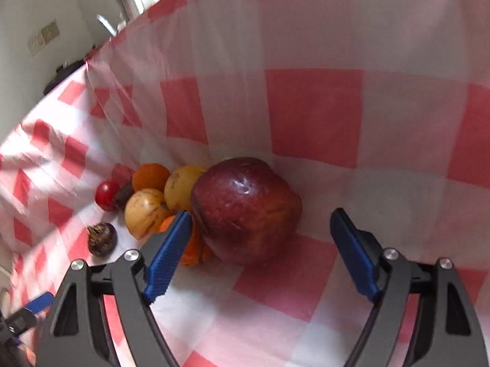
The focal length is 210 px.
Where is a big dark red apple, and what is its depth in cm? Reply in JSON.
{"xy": [245, 209], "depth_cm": 9.8}
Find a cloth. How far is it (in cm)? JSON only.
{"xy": [331, 120], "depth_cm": 10.8}
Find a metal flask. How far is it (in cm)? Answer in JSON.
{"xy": [124, 0], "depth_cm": 34.0}
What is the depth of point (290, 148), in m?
0.129
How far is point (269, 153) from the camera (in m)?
0.138
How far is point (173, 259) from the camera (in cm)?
8.4
